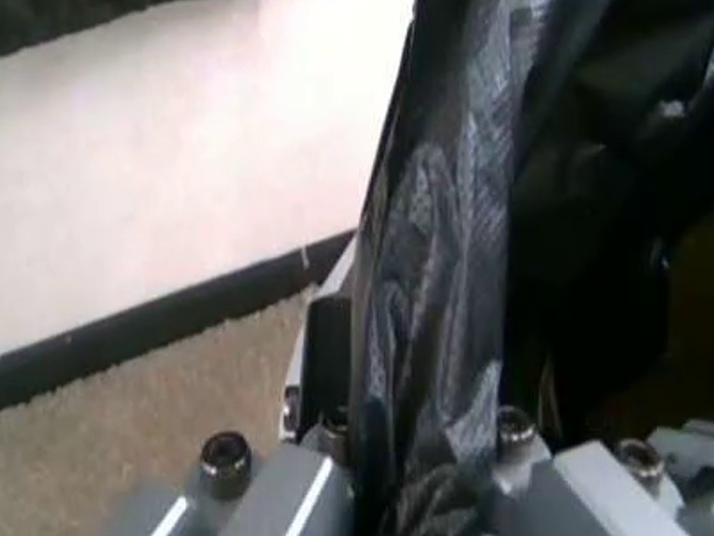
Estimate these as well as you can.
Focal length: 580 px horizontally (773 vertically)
- Range to the point at (372, 501)?
- approximately 0.09 m
- How far are the point at (24, 317) and the point at (154, 422) from each other?
- approximately 0.14 m
- which of the point at (24, 317) and the point at (161, 424) does the camera see from farther away
- the point at (161, 424)
- depth from camera for the point at (373, 41)
- approximately 0.49 m
- Say the depth of the point at (84, 415).
- approximately 0.53 m
- what depth is the point at (154, 422) at
- approximately 0.54 m
